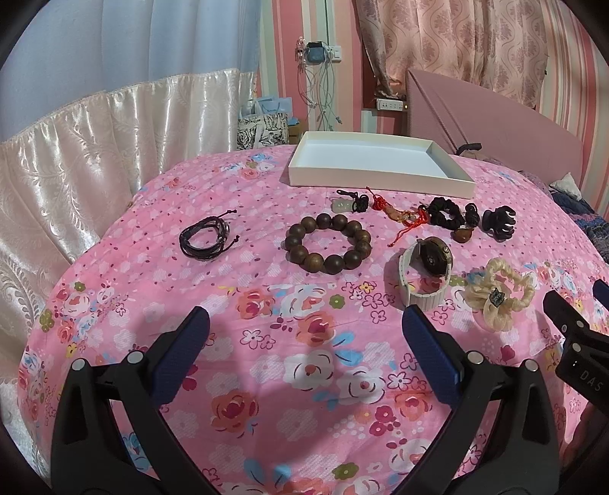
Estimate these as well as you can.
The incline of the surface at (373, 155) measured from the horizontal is 2 degrees.
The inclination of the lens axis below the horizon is 41 degrees.
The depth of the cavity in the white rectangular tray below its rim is 1.2 inches.
